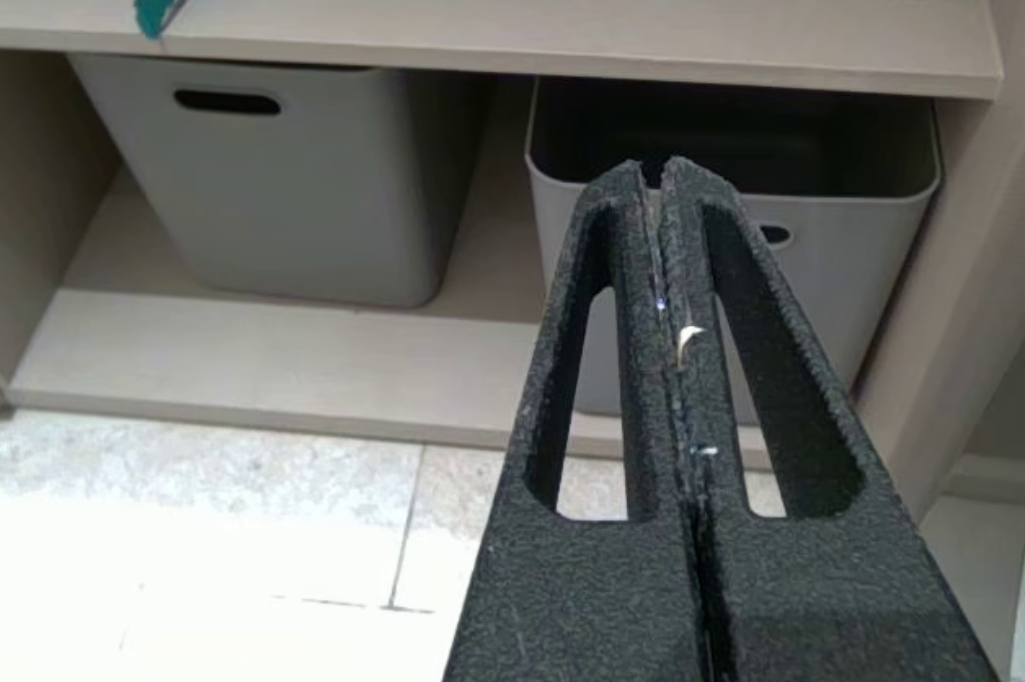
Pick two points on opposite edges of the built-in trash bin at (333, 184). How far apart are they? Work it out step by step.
True size ≈ 27.4 cm
Opposite edges: (135, 175), (466, 191)
Size in the image = √((466 - 135)² + (191 - 175)²) = 331 px
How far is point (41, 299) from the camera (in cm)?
94.7
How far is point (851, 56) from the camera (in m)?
0.56
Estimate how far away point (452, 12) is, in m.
0.59
